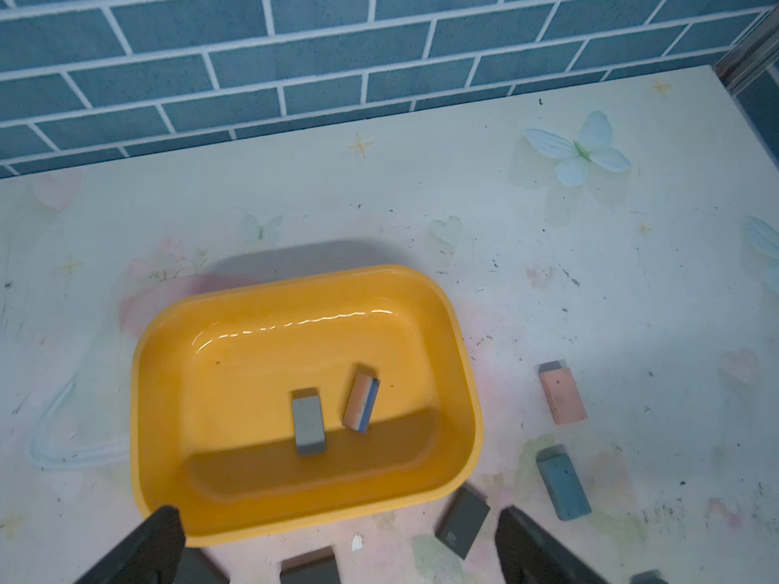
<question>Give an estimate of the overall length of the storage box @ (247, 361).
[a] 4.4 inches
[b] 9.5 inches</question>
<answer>[b]</answer>
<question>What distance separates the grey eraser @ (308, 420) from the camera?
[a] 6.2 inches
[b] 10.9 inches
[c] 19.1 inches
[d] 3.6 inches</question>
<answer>[b]</answer>
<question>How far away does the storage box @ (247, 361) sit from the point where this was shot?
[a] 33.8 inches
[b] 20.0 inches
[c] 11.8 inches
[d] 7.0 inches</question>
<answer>[c]</answer>
